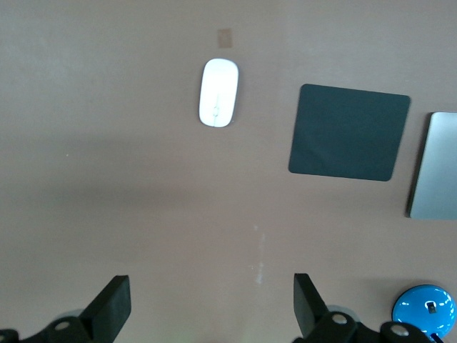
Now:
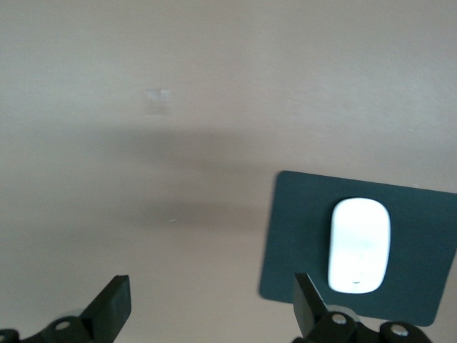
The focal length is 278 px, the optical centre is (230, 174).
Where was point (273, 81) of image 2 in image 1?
[301, 24]
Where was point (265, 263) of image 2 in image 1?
[294, 147]
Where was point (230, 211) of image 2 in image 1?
[272, 112]
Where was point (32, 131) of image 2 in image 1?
[131, 59]
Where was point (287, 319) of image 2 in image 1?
[306, 185]
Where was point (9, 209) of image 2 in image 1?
[110, 120]
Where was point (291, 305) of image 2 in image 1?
[309, 175]
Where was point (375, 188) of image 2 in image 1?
[359, 93]
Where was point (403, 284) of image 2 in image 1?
[375, 155]
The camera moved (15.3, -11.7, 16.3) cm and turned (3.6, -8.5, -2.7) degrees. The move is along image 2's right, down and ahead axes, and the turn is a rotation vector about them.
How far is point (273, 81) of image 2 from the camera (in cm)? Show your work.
In image 1: (301, 24)
Lens distortion: small
With the camera's turn undone = (301, 24) rotated by (-3.6, 8.5, 2.7) degrees = (351, 43)
Parallax in x = 351 - 273 = 78 px
Pixels from centre = 351 - 230 = 121 px
Depth = (focal length * move right - pixels from centre * move ahead) / parallax = (278 * 15.3 - 121 * 16.3) / 78 = (4253.4 - 1972.3) / 78 = 2281.1 / 78 = 29.2 cm
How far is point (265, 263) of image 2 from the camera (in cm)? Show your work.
In image 1: (294, 147)
Lens distortion: small
With the camera's turn undone = (294, 147) rotated by (-3.6, 8.5, 2.7) degrees = (340, 168)
Parallax in y = 168 - 263 = -95 px
Pixels from centre = 168 - 174 = -6 px
Depth = (focal length * move down - pixels from centre * move ahead) / parallax = (278 * (-11.7) - (-6) * 16.3) / (-95) = (-3252.6 - (-97.8)) / (-95) = -3154.8 / (-95) = 33.2 cm
